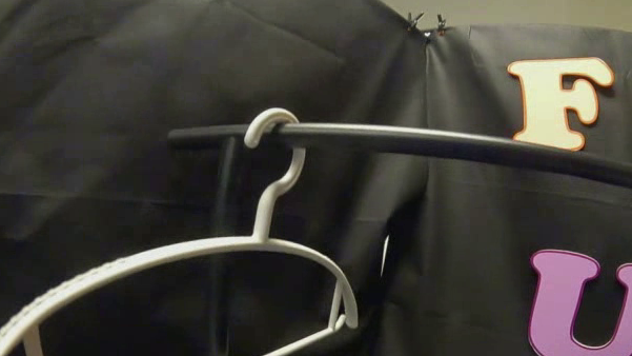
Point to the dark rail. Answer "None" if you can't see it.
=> 516,151
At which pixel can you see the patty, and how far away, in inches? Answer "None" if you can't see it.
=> None
